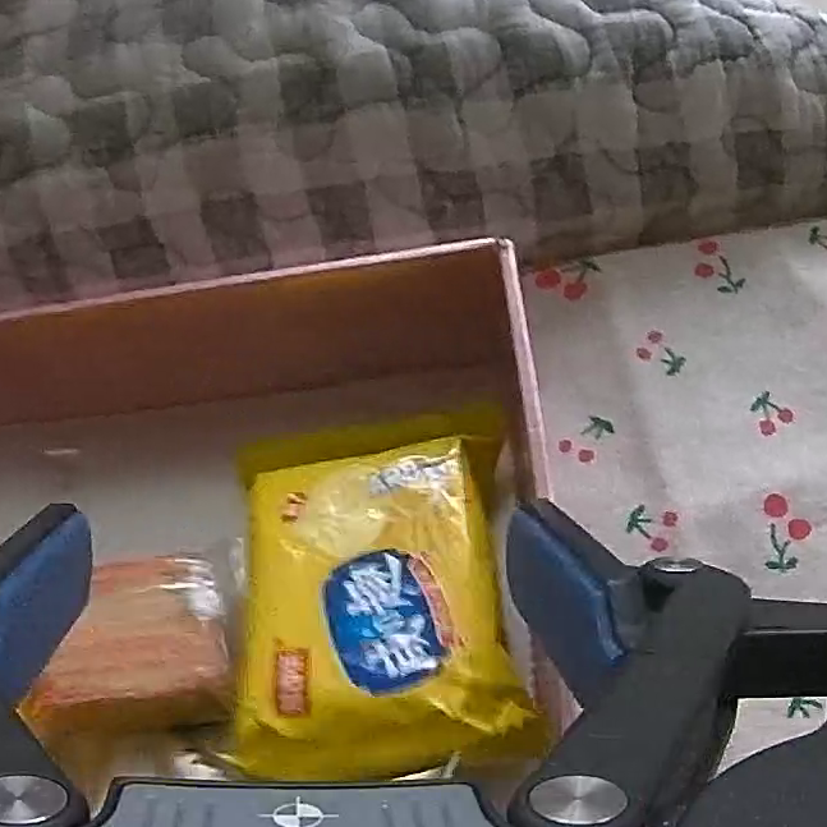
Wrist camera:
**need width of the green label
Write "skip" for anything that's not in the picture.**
skip

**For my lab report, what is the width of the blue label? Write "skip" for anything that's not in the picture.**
Roughly 2.3 cm

